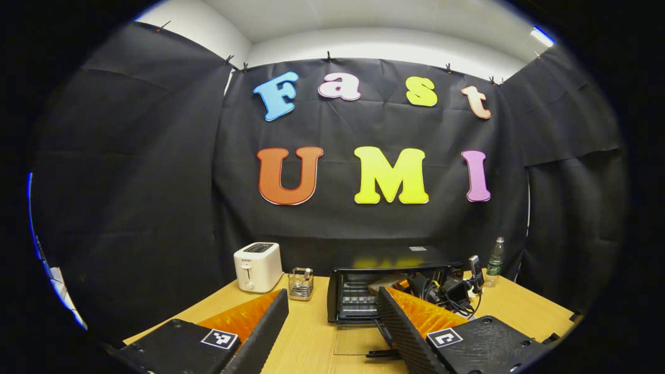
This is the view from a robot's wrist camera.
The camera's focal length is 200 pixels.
What distance is there between the plastic bottle at (x=495, y=262) and the spot at pixel (x=271, y=329) in meters? Just the number. Don't guess: give N/A if it isn't shown.
Answer:
0.752
What's the range from the camera to the white toaster in meters? Just the number. Don't guess: give N/A if it isn't shown.
Answer:
0.538
